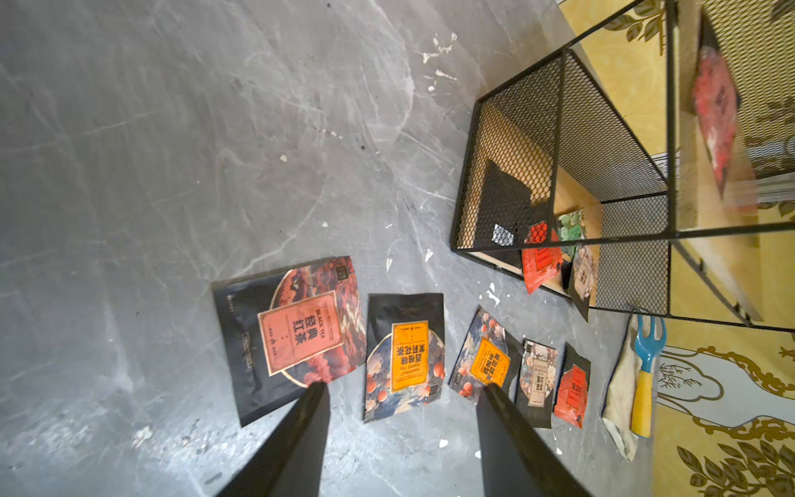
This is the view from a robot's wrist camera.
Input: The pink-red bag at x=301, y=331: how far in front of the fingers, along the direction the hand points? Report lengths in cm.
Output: Something like 8 centimeters.
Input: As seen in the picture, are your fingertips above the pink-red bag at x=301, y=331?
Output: No.
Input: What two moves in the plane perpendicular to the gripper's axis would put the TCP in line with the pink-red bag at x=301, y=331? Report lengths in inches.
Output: It's 3 inches left and 2 inches down.
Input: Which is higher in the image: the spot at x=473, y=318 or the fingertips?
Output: In the image, the spot at x=473, y=318 appears higher than the fingertips.
